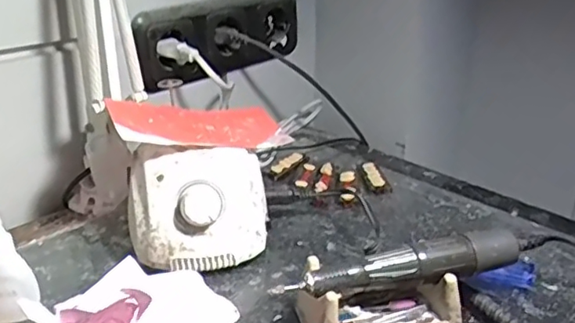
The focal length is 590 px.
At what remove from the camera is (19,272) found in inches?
15.47

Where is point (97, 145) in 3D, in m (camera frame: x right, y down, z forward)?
(-0.156, -0.013, 0.487)

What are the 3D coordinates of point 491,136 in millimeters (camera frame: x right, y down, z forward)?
(392, -47, 1142)

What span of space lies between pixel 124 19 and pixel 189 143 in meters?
0.12

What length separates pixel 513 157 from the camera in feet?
4.04

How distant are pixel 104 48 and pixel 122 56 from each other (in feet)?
0.06

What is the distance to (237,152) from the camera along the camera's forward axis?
1.562 feet

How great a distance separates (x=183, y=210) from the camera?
43.1 centimetres

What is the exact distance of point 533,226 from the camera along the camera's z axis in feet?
1.73

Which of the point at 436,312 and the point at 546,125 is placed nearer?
the point at 436,312

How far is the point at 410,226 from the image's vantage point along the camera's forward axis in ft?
1.73

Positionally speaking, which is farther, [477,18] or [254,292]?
[477,18]

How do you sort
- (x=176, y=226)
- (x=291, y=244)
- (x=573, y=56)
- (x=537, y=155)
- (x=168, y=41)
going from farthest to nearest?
(x=537, y=155) → (x=573, y=56) → (x=168, y=41) → (x=291, y=244) → (x=176, y=226)

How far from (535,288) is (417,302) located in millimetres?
99

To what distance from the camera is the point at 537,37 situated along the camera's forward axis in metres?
0.78

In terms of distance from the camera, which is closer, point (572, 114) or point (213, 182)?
point (213, 182)

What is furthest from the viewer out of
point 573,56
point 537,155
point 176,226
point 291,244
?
point 537,155

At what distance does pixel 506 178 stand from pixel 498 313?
98.5cm

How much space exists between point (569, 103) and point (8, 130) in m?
0.84

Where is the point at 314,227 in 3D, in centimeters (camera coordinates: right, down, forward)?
(2.4, 5.8, 52.1)

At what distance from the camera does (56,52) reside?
0.52 m

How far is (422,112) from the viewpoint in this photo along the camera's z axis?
109.0cm

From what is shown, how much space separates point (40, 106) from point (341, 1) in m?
0.38
